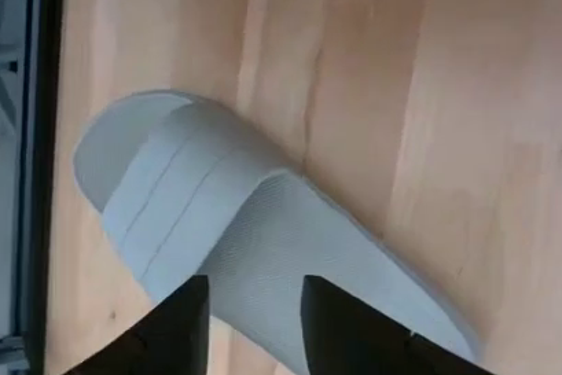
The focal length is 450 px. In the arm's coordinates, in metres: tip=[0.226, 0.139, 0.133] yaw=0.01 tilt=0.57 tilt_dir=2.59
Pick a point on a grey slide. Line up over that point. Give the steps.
Grey slide: pixel (209, 208)
Spot straight below the gripper: (362, 242)
Offset right in the picture: about -0.065 m
Offset up in the picture: about 0.018 m
Picture right, in the arm's axes = (cos(yaw), sin(yaw)) = (cos(0.01), sin(0.01)) = (1.000, 0.010)
Picture up, in the arm's axes = (-sin(yaw), cos(yaw)) = (-0.010, 1.000)
Move = offset right * picture right + offset up * picture up = -0.065 * (1.000, 0.010) + 0.018 * (-0.010, 1.000) = (-0.065, 0.017) m
Goal = tip + move = (0.226, 0.139) + (-0.065, 0.017) = (0.161, 0.156) m
Length of the move = sqrt((-0.065)^2 + 0.017^2) = 0.067 m
Already lined up (within 0.02 m)? 0.067 >= 0.02, so no
